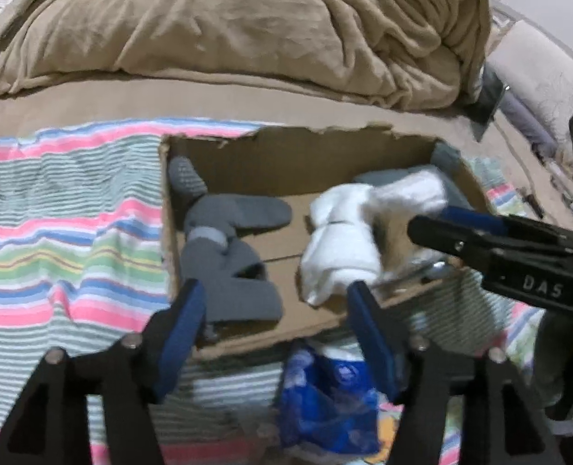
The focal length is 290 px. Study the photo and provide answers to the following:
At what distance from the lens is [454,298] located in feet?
0.737

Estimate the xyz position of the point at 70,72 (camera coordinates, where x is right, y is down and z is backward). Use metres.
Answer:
(-0.322, -0.235, -0.280)

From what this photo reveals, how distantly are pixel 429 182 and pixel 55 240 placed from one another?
283 millimetres

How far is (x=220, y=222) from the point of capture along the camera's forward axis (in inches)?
6.78

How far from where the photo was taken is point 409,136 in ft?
0.751

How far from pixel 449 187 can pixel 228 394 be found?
0.231 m

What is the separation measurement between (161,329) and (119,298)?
0.088 meters

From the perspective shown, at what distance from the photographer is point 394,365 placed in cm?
7.3

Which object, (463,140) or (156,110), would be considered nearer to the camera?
(156,110)

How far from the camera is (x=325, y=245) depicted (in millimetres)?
177

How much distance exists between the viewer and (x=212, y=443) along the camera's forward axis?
131 mm

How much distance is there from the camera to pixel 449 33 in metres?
0.405

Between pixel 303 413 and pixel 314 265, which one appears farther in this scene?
pixel 314 265

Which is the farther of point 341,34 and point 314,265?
point 341,34

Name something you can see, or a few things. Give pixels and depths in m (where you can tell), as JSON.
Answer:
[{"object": "grey sock", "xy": [228, 258], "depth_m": 0.156}, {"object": "white sock roll", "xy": [344, 249], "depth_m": 0.173}, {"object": "cardboard box", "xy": [298, 156], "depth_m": 0.205}, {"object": "beige blanket", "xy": [228, 9], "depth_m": 0.285}, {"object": "striped cloth", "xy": [21, 249]}, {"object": "blue plastic packet", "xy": [326, 406], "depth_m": 0.125}]

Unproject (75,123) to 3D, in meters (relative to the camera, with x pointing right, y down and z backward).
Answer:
(-0.251, -0.127, -0.249)

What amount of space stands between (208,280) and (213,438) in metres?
0.099

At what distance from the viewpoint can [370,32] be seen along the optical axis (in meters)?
0.354
